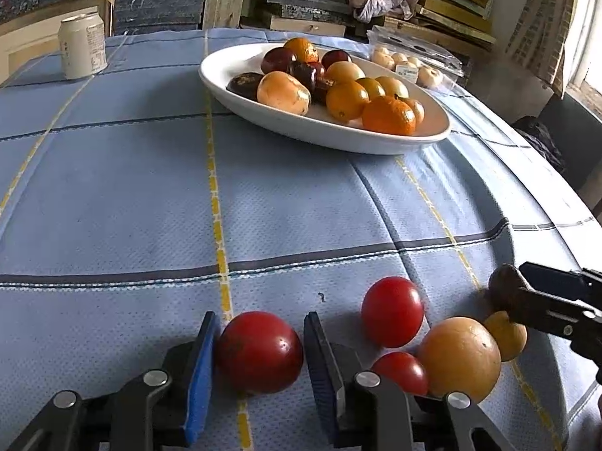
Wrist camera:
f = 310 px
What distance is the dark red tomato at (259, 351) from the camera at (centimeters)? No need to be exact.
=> Approx. 10 cm
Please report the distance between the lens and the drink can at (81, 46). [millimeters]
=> Approx. 280 mm
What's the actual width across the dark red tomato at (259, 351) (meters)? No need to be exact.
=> Approx. 0.03 m
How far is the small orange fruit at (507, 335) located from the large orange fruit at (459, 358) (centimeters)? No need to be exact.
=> Approx. 5 cm
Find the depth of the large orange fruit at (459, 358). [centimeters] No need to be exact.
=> Approx. 10 cm
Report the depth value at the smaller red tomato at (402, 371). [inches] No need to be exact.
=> Approx. 4 in
